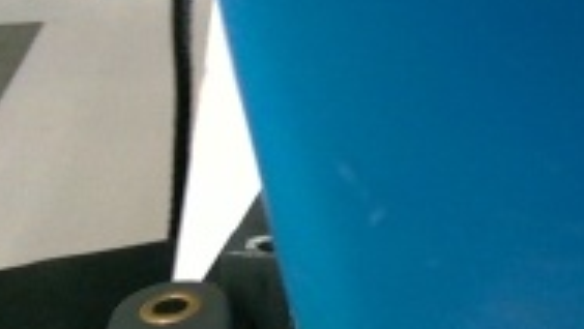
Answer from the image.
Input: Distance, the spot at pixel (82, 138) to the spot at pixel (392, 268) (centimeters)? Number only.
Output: 142.2
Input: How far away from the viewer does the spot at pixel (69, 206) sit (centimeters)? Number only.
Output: 128.2
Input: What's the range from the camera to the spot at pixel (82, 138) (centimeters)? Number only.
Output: 141.2
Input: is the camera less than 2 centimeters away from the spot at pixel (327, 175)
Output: No
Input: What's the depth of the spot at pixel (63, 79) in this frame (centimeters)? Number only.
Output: 156.3
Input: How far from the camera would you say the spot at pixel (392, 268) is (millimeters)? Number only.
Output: 49
